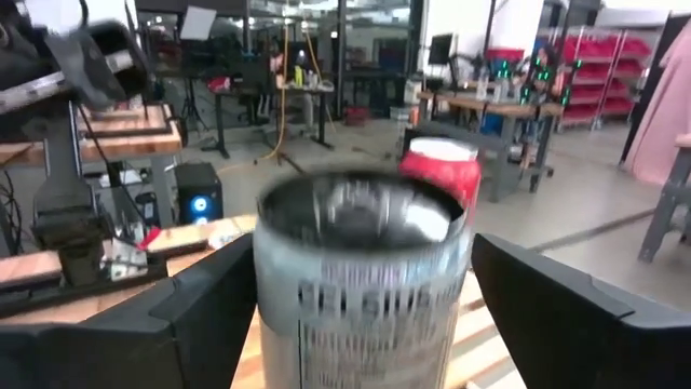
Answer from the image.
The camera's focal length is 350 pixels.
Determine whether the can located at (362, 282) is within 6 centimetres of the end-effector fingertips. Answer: Yes.
